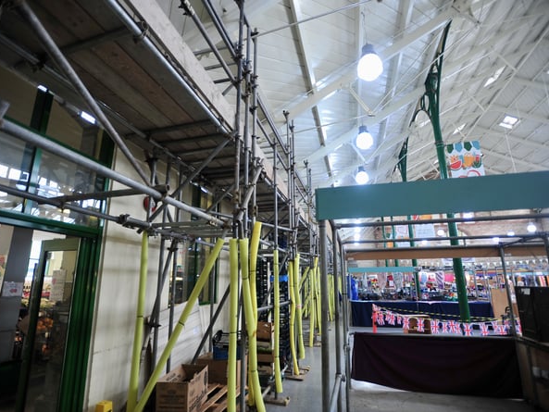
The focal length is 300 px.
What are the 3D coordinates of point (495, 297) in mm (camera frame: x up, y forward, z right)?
(-3909, 13083, 9423)

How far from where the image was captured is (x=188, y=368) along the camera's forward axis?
168 inches

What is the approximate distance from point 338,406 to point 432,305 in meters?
13.2

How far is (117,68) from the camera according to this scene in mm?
2561

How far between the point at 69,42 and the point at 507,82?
1710cm

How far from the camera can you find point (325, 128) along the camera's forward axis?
10979mm

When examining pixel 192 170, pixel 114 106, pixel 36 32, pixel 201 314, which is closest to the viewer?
pixel 36 32

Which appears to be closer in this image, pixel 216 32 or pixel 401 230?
pixel 216 32

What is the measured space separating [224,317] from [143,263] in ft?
13.4

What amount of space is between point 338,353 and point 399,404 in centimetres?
297

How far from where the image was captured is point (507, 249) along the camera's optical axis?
20.5 ft

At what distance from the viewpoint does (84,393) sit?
10.8ft

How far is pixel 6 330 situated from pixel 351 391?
633 centimetres

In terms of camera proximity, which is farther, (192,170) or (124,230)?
(192,170)

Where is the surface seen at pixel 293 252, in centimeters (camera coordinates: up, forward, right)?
(-96, 622, 38)

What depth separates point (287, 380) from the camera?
598 cm

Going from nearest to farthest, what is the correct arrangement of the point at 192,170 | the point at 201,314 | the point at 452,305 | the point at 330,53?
the point at 192,170
the point at 201,314
the point at 330,53
the point at 452,305

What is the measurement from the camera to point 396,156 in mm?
18945

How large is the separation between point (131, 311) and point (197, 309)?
5.79 feet

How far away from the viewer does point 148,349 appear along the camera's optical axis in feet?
13.9

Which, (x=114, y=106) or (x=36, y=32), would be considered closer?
(x=36, y=32)

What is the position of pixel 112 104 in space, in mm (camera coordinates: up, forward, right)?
(1084, 3145, -1727)

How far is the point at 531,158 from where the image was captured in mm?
21383
